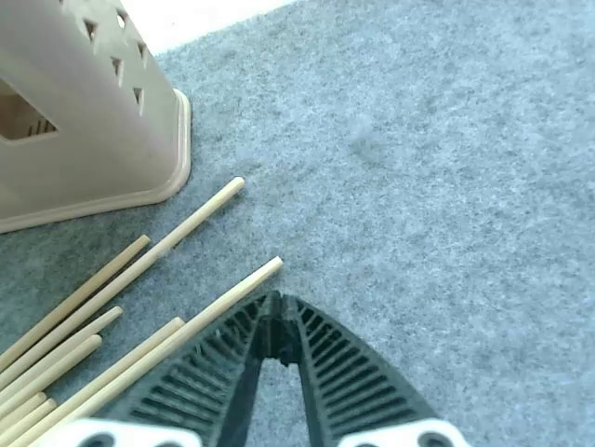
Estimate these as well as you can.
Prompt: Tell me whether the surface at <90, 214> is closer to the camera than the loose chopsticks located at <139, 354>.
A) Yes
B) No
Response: B

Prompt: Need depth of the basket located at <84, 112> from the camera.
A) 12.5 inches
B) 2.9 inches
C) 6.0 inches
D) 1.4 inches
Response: C

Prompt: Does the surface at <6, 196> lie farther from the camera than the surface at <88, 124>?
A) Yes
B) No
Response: A

